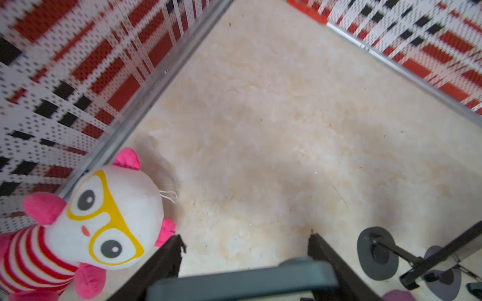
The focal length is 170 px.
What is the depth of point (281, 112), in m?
0.35
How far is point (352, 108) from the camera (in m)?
0.37
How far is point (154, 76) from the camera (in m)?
0.37
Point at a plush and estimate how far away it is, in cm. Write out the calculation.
Location: (93, 234)
Opposite edges: (59, 197), (103, 287)
Size in pixels = sqrt((103 - 59)**2 + (287 - 197)**2) = 100 px
Real size ~ 11.7 cm
Depth = focal length * real size / size in pixels = 170 * 11.7 / 100 = 19.9 cm
